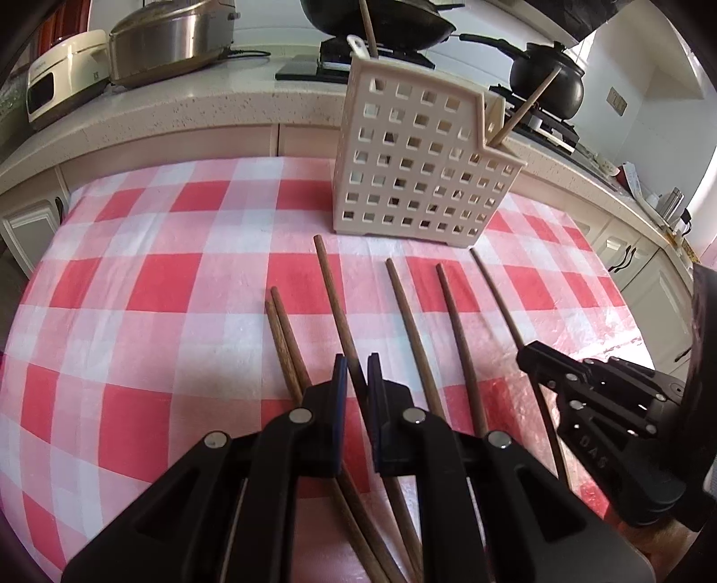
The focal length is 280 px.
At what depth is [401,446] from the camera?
2.84 inches

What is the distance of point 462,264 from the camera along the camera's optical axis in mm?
246

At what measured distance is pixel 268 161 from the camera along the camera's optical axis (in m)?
0.30

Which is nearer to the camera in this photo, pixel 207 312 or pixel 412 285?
pixel 207 312

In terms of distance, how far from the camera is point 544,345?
0.519 ft

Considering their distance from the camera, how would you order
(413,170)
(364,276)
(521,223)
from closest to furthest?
(413,170)
(364,276)
(521,223)

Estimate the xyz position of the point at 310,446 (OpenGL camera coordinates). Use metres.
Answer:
(-0.014, -0.044, -0.071)

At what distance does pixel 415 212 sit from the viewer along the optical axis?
0.726ft

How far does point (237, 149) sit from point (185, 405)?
0.29 metres

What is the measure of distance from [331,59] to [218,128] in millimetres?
262

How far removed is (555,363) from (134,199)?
41.5 cm

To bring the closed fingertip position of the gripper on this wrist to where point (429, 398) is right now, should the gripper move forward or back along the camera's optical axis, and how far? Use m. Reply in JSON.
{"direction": "forward", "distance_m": 0.029}

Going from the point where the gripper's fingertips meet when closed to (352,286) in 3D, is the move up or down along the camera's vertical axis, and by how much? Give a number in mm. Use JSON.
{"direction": "up", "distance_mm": 41}

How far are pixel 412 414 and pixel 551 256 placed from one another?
0.34 metres

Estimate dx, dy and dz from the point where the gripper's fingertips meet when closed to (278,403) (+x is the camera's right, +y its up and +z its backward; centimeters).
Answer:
(-4.5, -2.7, -1.4)

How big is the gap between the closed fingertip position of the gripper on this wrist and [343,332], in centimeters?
4.4

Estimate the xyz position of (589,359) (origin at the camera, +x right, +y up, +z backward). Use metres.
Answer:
(0.155, -0.043, -0.132)

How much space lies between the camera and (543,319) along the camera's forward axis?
22.4 cm

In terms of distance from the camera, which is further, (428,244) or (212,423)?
(428,244)

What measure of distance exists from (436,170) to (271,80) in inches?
9.88

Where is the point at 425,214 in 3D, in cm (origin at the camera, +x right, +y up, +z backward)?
(5.8, 6.9, -22.3)

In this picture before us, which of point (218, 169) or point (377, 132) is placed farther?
point (218, 169)

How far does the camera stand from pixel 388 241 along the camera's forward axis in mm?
244

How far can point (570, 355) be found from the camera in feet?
0.67

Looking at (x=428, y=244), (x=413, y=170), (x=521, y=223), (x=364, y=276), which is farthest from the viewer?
(x=521, y=223)

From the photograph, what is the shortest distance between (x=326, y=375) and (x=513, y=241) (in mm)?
275

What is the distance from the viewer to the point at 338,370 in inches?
4.30
